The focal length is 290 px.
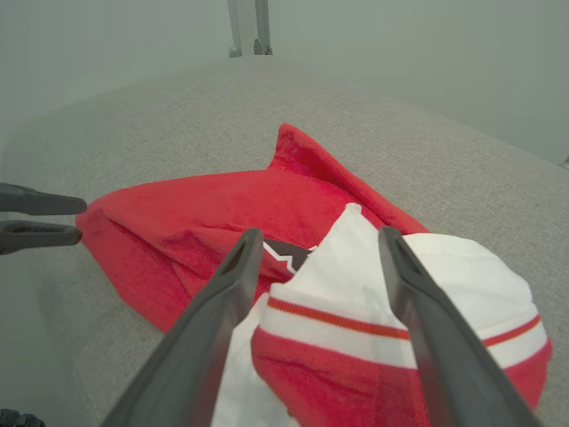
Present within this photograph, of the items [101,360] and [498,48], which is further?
[498,48]

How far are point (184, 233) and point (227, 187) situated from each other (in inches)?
2.44

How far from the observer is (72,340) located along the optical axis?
0.691ft

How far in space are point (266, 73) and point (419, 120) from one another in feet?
0.844

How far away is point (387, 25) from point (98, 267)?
2.419 feet

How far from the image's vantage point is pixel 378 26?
66.6 cm

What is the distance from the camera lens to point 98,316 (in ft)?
0.702

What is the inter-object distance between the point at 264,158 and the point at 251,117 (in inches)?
3.51

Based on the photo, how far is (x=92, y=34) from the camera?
0.704m

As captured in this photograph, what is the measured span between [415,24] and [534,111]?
0.304 meters

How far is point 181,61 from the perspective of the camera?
0.876m

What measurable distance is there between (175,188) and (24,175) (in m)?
0.229

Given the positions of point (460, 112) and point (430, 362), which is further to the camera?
point (460, 112)

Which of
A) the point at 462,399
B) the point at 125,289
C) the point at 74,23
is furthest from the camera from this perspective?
the point at 74,23

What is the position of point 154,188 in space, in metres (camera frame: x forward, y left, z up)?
(0.239, 0.102, 0.019)

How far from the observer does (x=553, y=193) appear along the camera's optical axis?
254 mm

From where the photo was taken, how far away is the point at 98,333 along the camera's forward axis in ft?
0.678

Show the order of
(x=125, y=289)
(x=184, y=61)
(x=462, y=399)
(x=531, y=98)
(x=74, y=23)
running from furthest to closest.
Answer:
(x=184, y=61)
(x=74, y=23)
(x=531, y=98)
(x=125, y=289)
(x=462, y=399)

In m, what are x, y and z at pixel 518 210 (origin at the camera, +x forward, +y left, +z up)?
(0.232, -0.201, 0.003)

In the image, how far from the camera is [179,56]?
86.7cm

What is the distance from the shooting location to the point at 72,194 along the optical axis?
0.297 metres

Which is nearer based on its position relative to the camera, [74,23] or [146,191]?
[146,191]

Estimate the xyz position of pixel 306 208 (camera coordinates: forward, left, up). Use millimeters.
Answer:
(216, -16, 4)
